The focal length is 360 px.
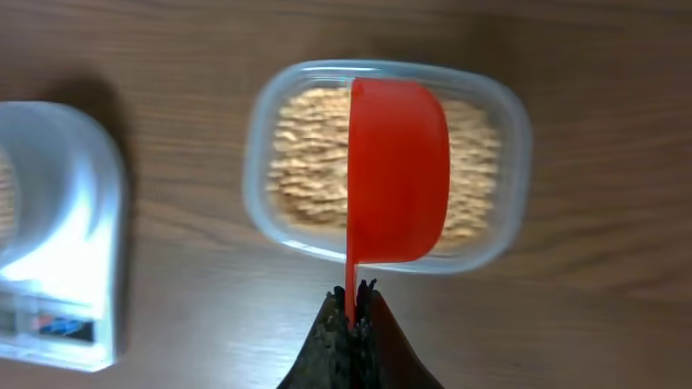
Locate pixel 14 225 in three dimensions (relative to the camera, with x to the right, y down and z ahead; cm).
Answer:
(-21.7, 2.0, 23.0)

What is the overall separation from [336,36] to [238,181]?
0.141 m

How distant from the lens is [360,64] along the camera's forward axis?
0.687 feet

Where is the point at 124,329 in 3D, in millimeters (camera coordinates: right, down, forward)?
(-196, 119, 311)

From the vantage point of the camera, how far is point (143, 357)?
309 millimetres

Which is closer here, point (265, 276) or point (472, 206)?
point (472, 206)

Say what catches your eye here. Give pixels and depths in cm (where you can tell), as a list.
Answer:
- red scoop (396, 168): 9.0 cm
- clear tub (511, 118)

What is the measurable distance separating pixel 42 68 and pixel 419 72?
0.337m

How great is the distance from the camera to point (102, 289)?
288mm

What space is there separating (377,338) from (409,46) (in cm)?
25.5

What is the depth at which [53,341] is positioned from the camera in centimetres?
30.2

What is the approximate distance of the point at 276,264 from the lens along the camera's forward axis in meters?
0.292

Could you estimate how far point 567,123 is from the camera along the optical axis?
0.262 metres

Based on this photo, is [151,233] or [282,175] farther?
[151,233]

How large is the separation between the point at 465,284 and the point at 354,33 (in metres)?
0.214

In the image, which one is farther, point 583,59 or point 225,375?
point 225,375

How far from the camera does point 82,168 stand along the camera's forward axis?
270 mm

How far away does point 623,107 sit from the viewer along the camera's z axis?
257 mm
